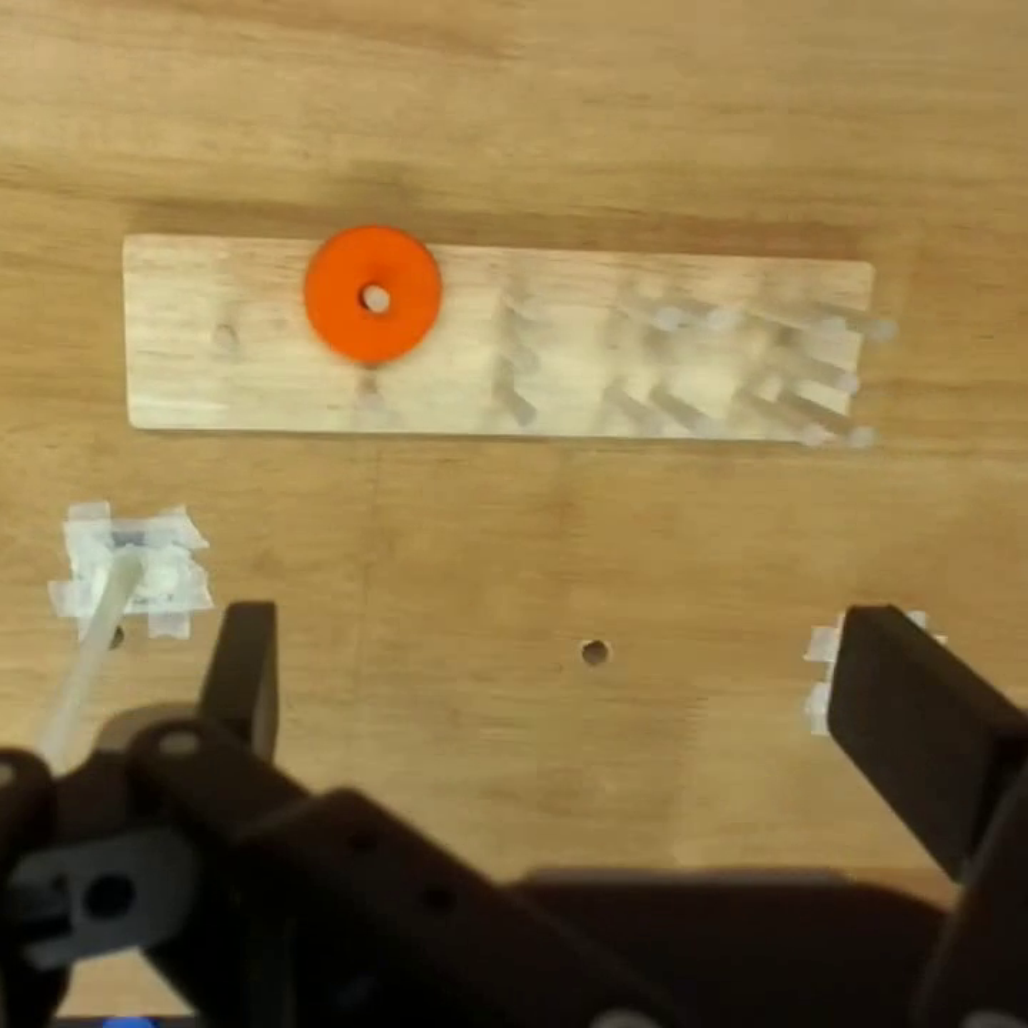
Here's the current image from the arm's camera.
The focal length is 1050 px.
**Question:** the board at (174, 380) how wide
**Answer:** 5.4 centimeters.

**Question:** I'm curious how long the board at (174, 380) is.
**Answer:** 22.5 centimeters.

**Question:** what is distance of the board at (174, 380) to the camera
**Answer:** 29.6 centimeters.

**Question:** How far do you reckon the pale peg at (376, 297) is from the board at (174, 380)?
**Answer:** 6.1 centimeters.

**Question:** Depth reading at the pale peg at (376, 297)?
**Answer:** 29.1 centimeters.

